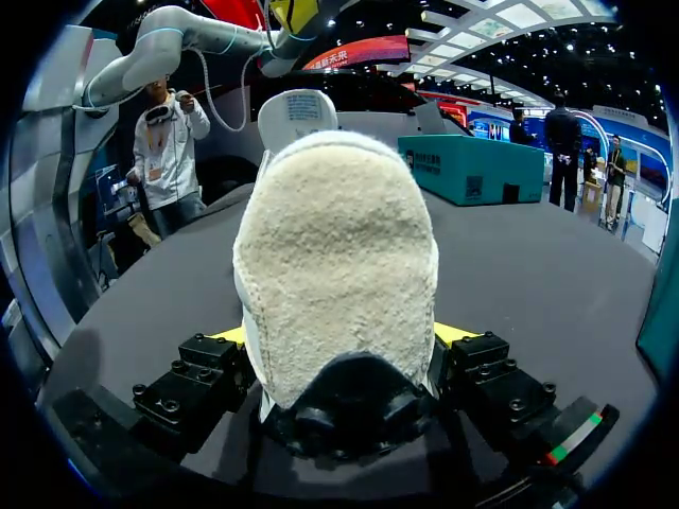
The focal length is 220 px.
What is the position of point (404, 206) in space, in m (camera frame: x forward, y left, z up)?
(0.063, -0.017, 0.011)

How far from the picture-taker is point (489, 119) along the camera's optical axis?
13.096ft

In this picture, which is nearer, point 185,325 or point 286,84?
point 185,325

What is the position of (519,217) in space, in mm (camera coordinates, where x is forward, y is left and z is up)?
(329, -329, 49)

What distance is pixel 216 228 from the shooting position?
15.28 inches

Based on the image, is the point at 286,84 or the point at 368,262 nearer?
the point at 368,262

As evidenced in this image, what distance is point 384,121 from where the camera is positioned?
2.37 meters

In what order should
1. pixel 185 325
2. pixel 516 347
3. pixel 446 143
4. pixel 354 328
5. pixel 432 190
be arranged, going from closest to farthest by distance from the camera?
pixel 354 328 → pixel 516 347 → pixel 185 325 → pixel 446 143 → pixel 432 190

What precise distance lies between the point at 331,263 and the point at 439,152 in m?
0.47

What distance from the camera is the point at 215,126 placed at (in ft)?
6.95

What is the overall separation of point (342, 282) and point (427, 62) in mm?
5726

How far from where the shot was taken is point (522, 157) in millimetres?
362

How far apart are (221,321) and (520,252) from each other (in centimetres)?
33.7

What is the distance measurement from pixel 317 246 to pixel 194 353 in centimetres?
6.3

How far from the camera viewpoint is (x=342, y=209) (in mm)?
61

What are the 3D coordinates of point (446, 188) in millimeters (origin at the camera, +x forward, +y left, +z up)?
(434, -215, 119)

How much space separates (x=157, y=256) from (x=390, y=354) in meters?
0.41

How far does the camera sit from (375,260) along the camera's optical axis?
6.2cm

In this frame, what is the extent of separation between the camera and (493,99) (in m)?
3.84

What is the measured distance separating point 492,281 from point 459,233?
0.383 feet

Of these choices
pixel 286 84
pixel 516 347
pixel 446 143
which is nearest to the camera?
pixel 516 347

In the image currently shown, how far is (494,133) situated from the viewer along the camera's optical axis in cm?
410.0

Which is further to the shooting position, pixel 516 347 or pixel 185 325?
pixel 185 325
